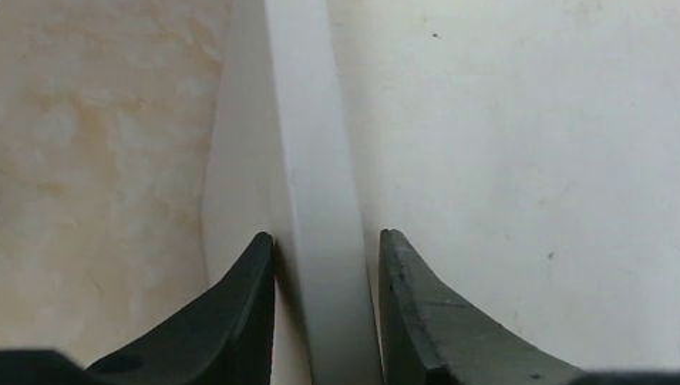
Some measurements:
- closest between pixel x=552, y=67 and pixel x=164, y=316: Pixel x=552, y=67
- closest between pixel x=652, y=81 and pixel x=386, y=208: Pixel x=386, y=208
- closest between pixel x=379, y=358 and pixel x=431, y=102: Pixel x=379, y=358
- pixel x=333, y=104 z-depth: 5.2 inches
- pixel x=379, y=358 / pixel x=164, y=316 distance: 10.8 inches
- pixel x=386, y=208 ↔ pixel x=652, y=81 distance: 3.9 inches
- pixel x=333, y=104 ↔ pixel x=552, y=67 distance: 3.4 inches
